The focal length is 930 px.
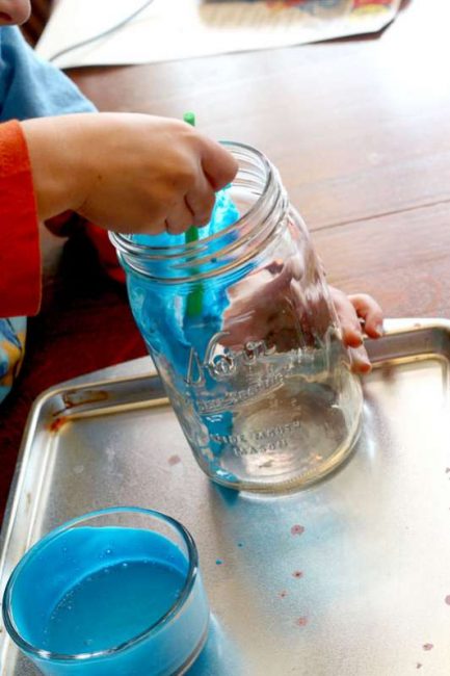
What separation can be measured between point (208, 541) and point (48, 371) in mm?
193

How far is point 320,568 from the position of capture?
418 mm

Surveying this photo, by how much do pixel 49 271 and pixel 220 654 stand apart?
1.18ft

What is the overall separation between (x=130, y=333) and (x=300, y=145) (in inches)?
8.2

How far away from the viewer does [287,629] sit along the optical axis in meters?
0.40

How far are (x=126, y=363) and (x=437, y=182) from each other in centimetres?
24

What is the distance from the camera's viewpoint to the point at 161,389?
540 mm

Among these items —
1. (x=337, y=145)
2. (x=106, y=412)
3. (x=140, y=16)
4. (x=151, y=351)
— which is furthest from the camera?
(x=140, y=16)

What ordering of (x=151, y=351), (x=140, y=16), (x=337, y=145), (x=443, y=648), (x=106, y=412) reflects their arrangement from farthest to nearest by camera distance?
(x=140, y=16) → (x=337, y=145) → (x=106, y=412) → (x=151, y=351) → (x=443, y=648)

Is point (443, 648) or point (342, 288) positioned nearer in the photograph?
point (443, 648)

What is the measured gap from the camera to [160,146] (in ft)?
1.23

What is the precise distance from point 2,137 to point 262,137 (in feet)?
1.19

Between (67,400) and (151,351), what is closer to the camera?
(151,351)

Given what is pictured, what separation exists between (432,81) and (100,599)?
1.60ft

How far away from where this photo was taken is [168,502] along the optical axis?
475mm

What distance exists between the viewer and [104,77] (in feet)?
2.84

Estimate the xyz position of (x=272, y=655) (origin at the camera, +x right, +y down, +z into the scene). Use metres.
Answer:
(0.02, 0.13, 0.39)

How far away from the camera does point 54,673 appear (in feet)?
1.22

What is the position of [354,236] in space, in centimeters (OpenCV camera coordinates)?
(8, -7, 60)

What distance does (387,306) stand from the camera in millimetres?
541

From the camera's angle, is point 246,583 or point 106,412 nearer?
point 246,583

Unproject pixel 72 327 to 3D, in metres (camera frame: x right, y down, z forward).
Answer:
(-0.10, -0.01, 0.62)

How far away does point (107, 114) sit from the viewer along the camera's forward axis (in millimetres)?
388
